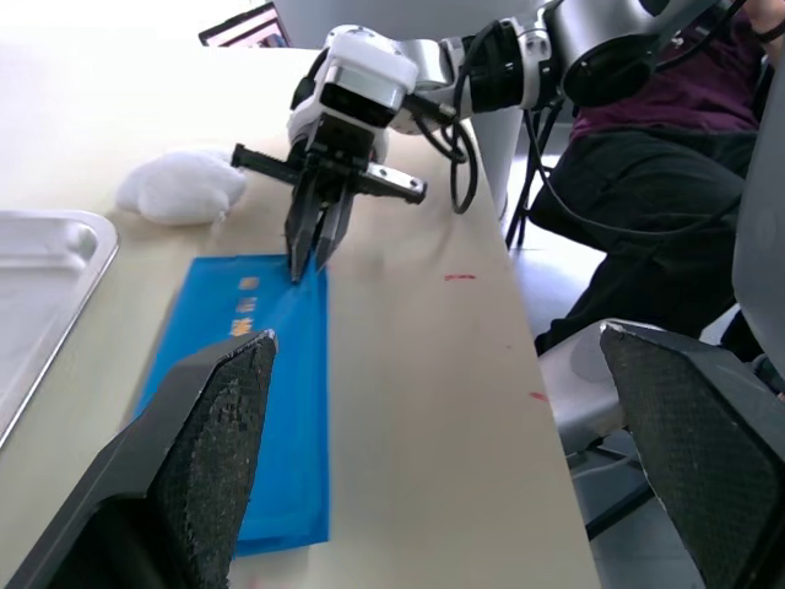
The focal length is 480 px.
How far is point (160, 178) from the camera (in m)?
0.33
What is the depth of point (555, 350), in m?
0.49
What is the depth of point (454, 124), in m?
0.33
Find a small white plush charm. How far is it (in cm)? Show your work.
Pixel: (184, 187)
Edges: (116, 193), (246, 183)
Size in pixels = √((246 - 116)² + (193 - 183)²) = 130 px
True size ≈ 9.3 cm
Depth = focal length · true size / size in pixels = 480 · 9.3 / 130 = 34.3 cm
